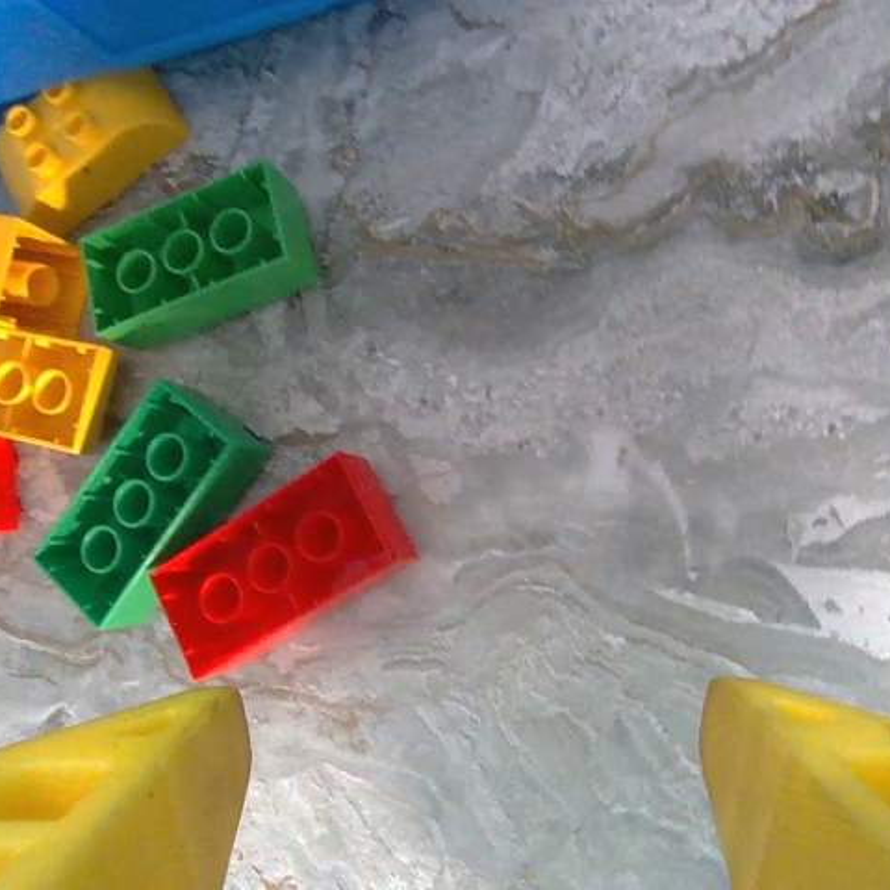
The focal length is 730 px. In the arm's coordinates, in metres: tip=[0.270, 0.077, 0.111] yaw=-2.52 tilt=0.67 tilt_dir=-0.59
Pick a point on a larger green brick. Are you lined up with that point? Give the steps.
Larger green brick: at (182, 462)
Where the gripper would land if it went straight down: (576, 645)
Gap right in the image ≈ -0.107 m
Gap up in the image ≈ 0.051 m
Image right, in the arm's axes = (cos(yaw), sin(yaw)) = (cos(-2.52), sin(-2.52)) = (-0.813, -0.582)
Image up, in the arm's axes = (-sin(yaw), cos(yaw)) = (0.582, -0.813)
Move = gap right × image right + gap up × image up = -0.107 × (-0.813, -0.582) + 0.051 × (0.582, -0.813) = (0.117, 0.021) m
Goal = tip + move = (0.270, 0.077) + (0.117, 0.021) = (0.387, 0.098) m
Distance to move = √(0.117² + 0.021²) = 0.119 m
Lined up (within 0.02 m)? 0.119 ≥ 0.02, so no
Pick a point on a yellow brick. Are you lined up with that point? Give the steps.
Yellow brick: at (67, 149)
Where the gripper would land if it went straight down: (576, 645)
Gap right in the image ≈ -0.147 m
Gap up in the image ≈ 0.151 m
Image right, in the arm's axes = (cos(yaw), sin(yaw)) = (cos(-2.52), sin(-2.52)) = (-0.813, -0.582)
Image up, in the arm's axes = (-sin(yaw), cos(yaw)) = (0.582, -0.813)
Move = gap right × image right + gap up × image up = -0.147 × (-0.813, -0.582) + 0.151 × (0.582, -0.813) = (0.207, -0.037) m
Goal = tip + move = (0.270, 0.077) + (0.207, -0.037) = (0.477, 0.040) m
Distance to move = √(0.207² + (-0.037)²) = 0.210 m
Lined up (within 0.02 m)? 0.210 ≥ 0.02, so no
